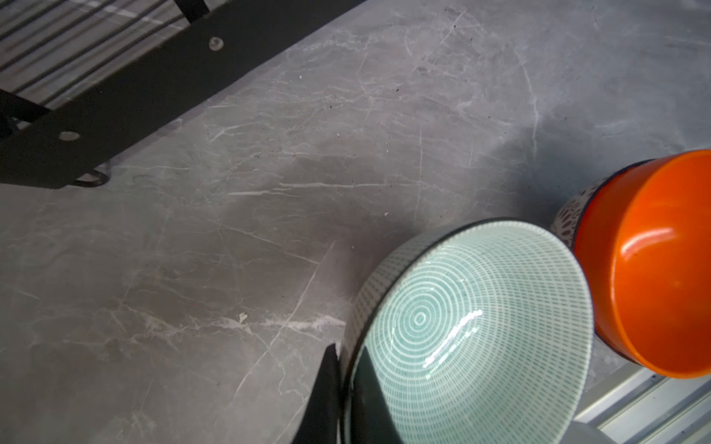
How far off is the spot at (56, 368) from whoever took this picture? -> 19 centimetres
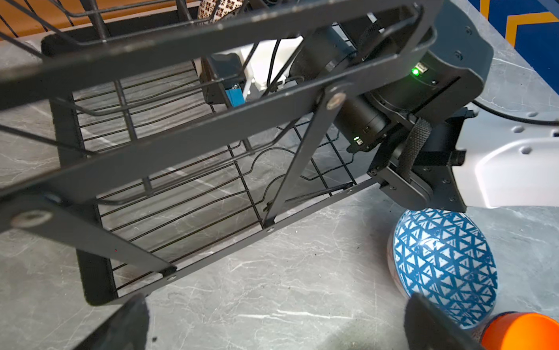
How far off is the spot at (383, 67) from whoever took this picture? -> 10 centimetres
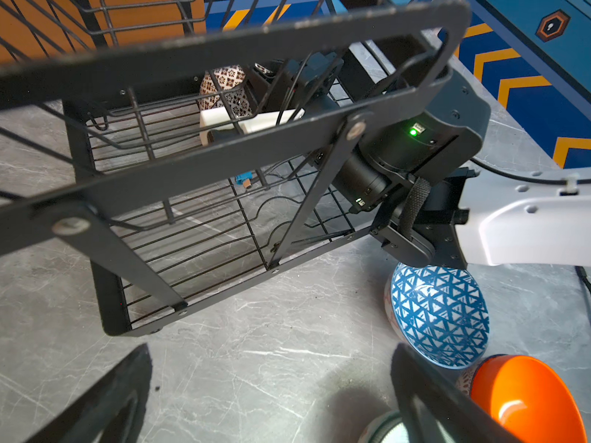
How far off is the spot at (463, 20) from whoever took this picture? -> 8 centimetres
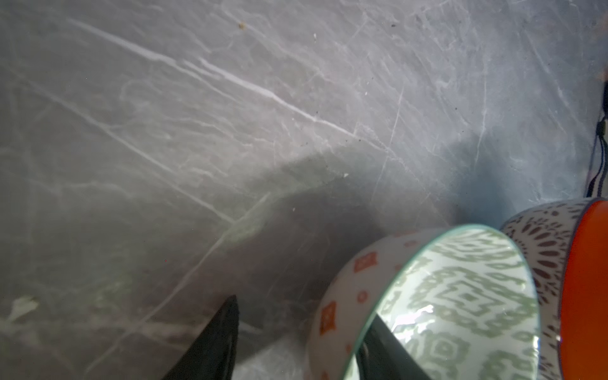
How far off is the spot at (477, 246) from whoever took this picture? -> 9 centimetres
